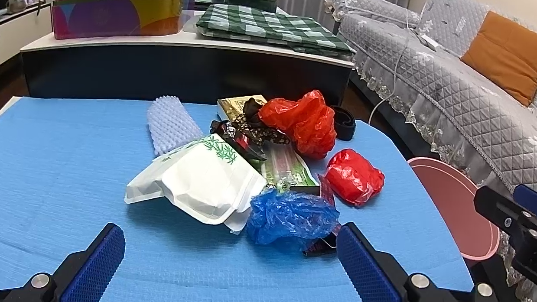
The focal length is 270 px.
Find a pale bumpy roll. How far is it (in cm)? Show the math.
Location: (171, 127)
Opposite edges: (149, 131), (188, 113)
Span in pixels = sqrt((188 - 149)^2 + (131 - 113)^2) = 43 px
Real span ≈ 5.5 cm
Depth = focal length * real span / span in pixels = 270 * 5.5 / 43 = 34.5 cm
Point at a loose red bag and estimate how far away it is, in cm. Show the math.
Location: (301, 123)
Opposite edges: (280, 98), (334, 143)
Span in pixels = sqrt((334 - 280)^2 + (143 - 98)^2) = 70 px
Real span ≈ 8.3 cm
Depth = focal length * real span / span in pixels = 270 * 8.3 / 70 = 32.0 cm
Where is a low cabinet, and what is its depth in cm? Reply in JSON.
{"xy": [188, 62], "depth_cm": 38.2}
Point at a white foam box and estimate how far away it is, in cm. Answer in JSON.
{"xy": [201, 179], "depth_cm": 21.7}
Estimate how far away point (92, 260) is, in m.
0.08
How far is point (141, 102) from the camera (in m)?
0.41
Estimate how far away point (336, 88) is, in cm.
40.6
